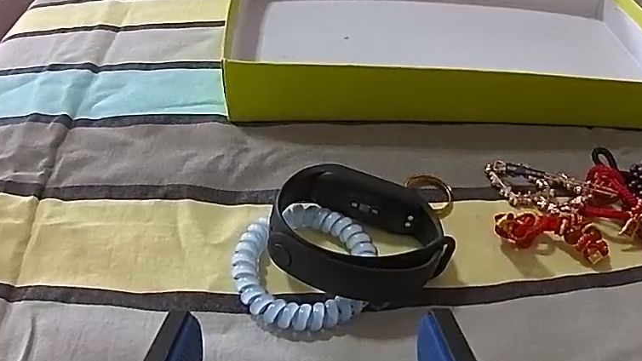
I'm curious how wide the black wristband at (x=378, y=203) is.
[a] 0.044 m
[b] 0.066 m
b
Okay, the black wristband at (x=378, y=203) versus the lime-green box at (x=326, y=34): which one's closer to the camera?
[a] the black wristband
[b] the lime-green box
a
